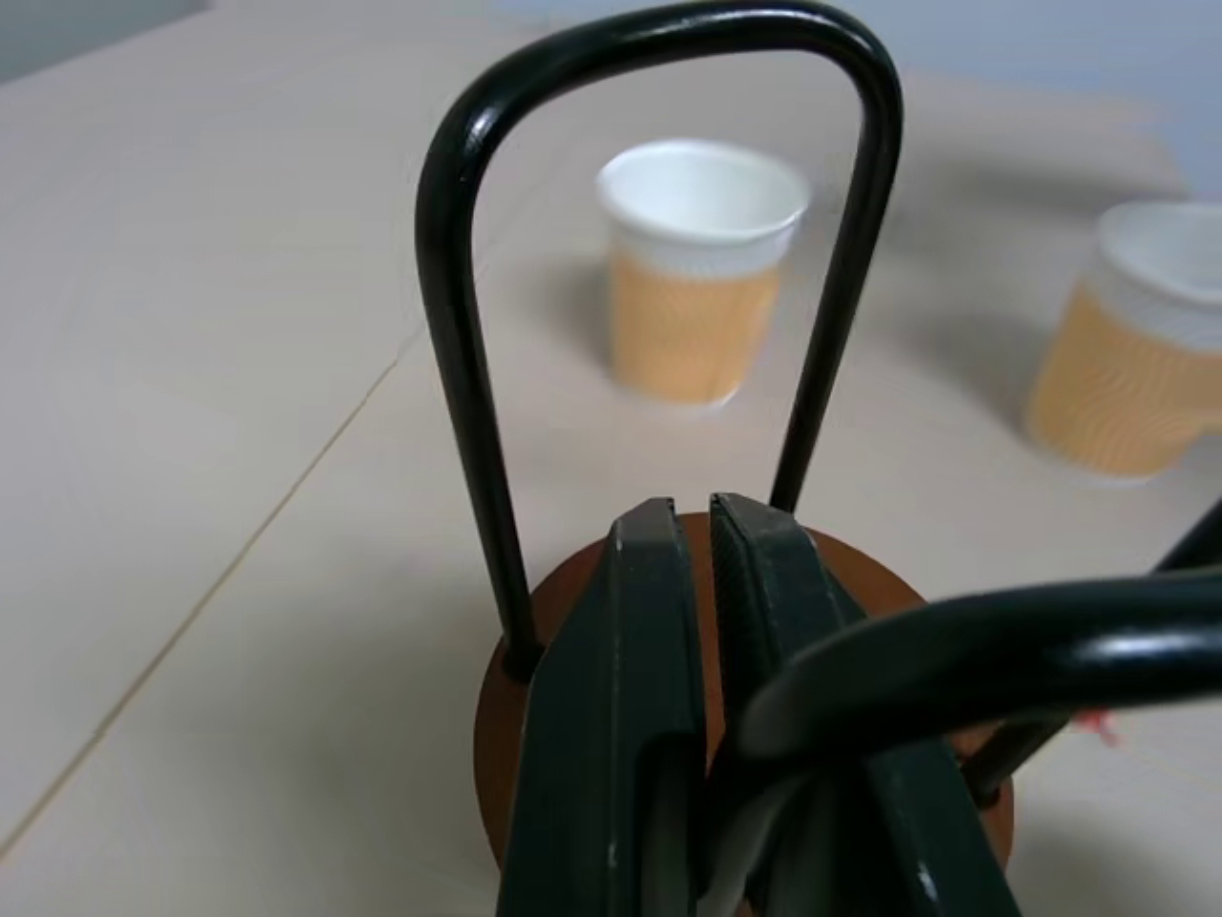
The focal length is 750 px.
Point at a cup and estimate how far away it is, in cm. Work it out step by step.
Location: (701, 211)
Endpoints: (638, 390), (717, 144)
Apparent span = √((717 - 638)² + (390 - 144)²) = 258 px
Actual span ≈ 10.0 cm
Depth = focal length · actual span / apparent span = 750 · 10.0 / 258 = 29.1 cm
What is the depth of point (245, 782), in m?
0.195
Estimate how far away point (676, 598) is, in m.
0.070
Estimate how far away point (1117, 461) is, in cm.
28.1
